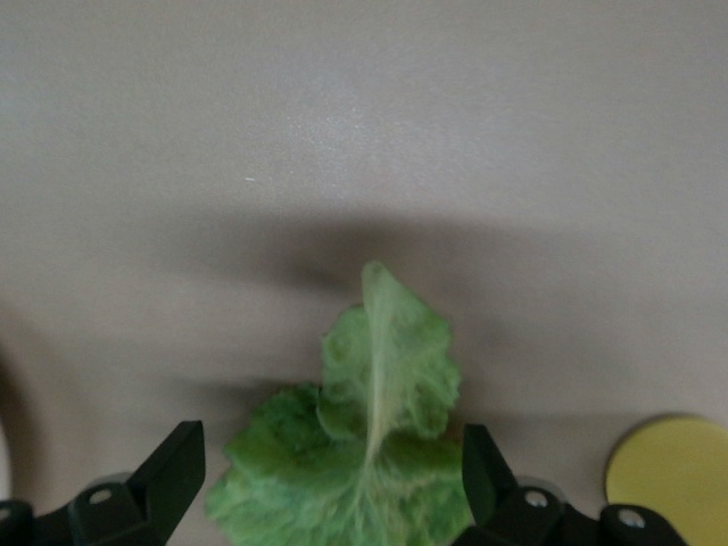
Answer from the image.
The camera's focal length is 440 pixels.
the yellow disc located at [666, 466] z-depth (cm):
20
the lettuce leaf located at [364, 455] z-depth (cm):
19
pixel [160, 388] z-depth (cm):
20
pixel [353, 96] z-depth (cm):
18
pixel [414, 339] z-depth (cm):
17
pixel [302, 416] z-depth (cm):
20
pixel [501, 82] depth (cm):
18
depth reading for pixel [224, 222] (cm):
19
